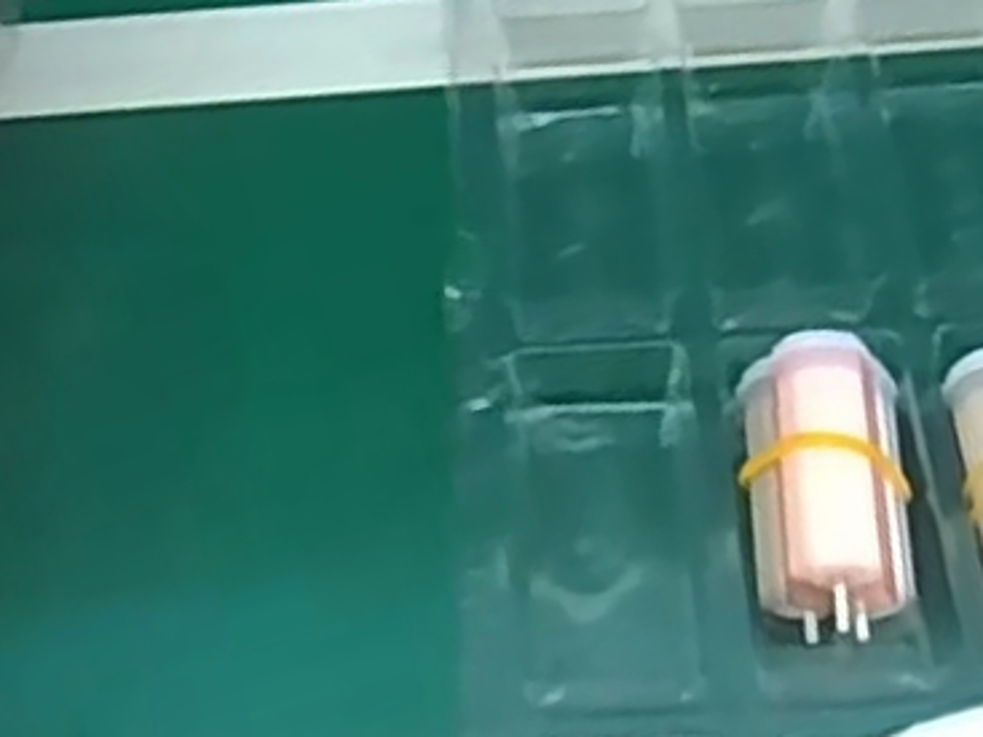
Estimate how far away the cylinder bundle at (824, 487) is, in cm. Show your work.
Edge pixels: (807, 330), (854, 639)
Real size ≈ 7.3 cm
Size in the image = √((854 - 807)² + (639 - 330)²) = 313 px
Focal length ≈ 1580 px
Depth = focal length × real size / size in the image = 1580 × 7.3 / 313 = 36.8 cm
